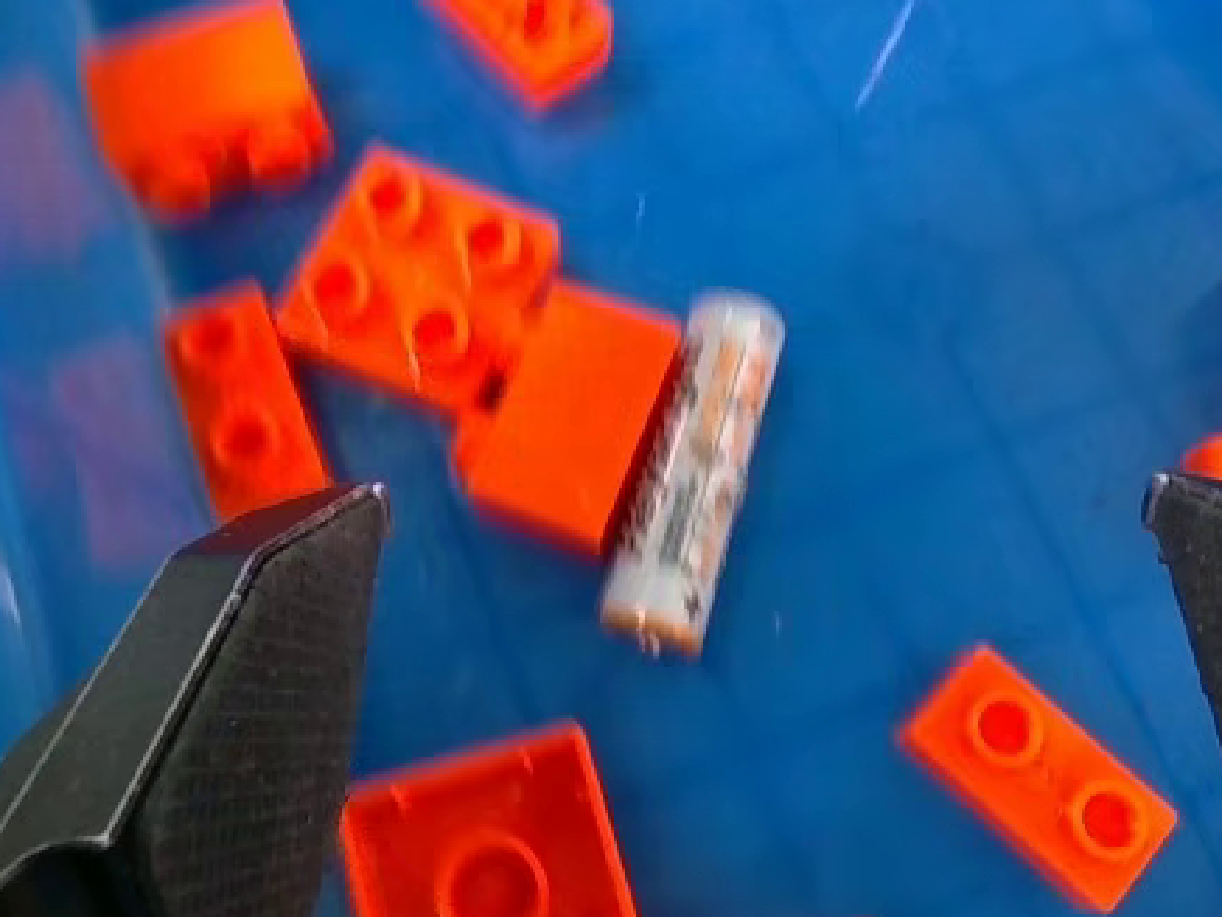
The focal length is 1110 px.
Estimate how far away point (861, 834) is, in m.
0.142
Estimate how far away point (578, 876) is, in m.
0.128
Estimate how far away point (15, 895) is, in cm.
5.6
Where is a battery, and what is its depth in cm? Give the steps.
Location: (690, 486)
Opposite edges: (644, 650), (739, 295)
Size in pixels = √((739 - 644)² + (650 - 295)²) = 367 px
Actual size ≈ 5.3 cm
Distance from the camera = focal length × actual size / size in pixels = 1110 × 5.3 / 367 = 16.0 cm
